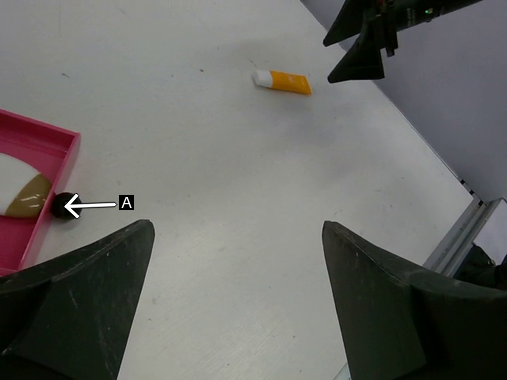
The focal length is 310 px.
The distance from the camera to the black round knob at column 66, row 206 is 32.0 centimetres.
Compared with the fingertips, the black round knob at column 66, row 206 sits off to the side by 18.3 centimetres to the left.
